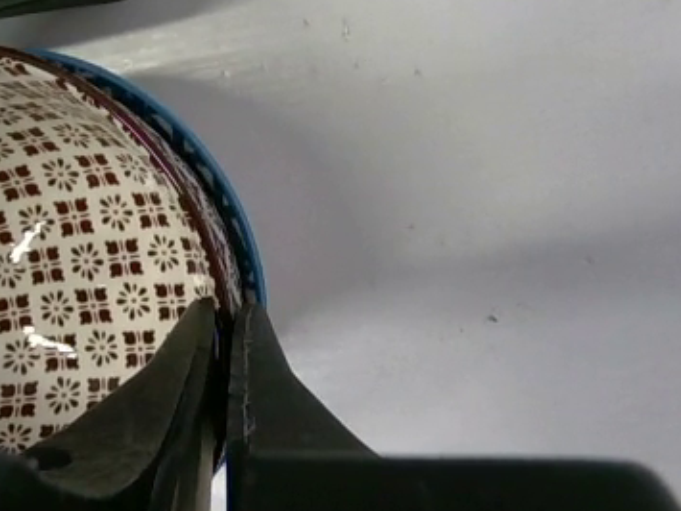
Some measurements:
**Depth estimate for the spot at 384,120, please. Answer in a sentence.**
The depth at the spot at 384,120 is 20.9 cm.

**Depth estimate for the spot at 582,339, please. Answer in a sentence.**
The depth at the spot at 582,339 is 21.7 cm.

**Depth estimate for the spot at 658,463, please. Answer in a sentence.**
The depth at the spot at 658,463 is 22.1 cm.

**Depth estimate for the spot at 515,310, please. Answer in a sentence.**
The depth at the spot at 515,310 is 21.6 cm.

